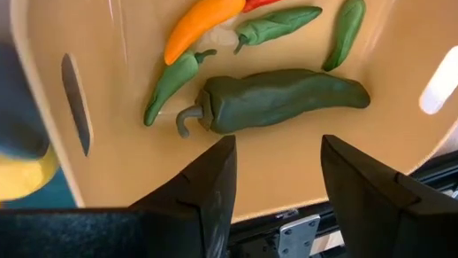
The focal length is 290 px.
Question: To point the jaws dead-on at the yellow-orange bin at (71, 19), how much should they move horizontally and vertically in the tool frame (centimetres)? No need to be exact. Say it as you would aloud.
Answer: Left: seven centimetres and up: five centimetres.

Question: What's the forward offset of the large dark green pepper at (274, 102) from the fingertips along the tool axis (centimetres)? No need to be exact. Say it as you would aloud.
Answer: Seven centimetres.

